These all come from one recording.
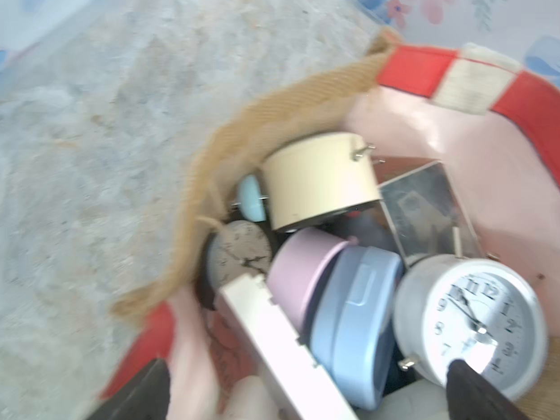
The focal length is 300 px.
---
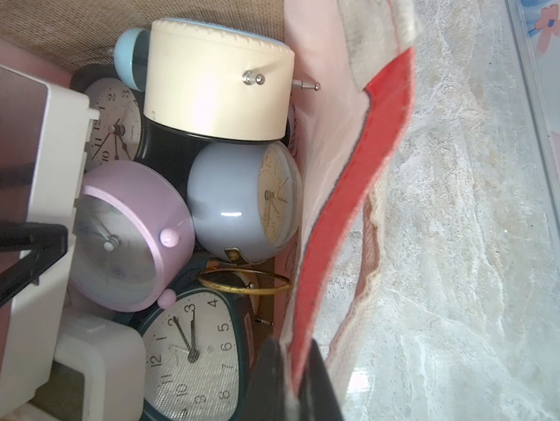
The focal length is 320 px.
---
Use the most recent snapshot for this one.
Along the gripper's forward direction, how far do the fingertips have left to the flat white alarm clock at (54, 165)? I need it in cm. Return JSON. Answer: {"estimate_cm": 7.3}
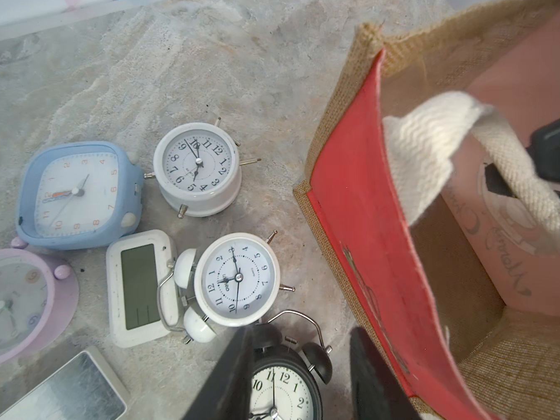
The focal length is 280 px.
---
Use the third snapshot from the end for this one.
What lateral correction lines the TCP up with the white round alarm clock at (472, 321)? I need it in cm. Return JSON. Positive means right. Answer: {"right_cm": 10.2}
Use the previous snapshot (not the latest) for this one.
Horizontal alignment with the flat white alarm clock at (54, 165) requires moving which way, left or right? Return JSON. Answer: {"estimate": "left"}
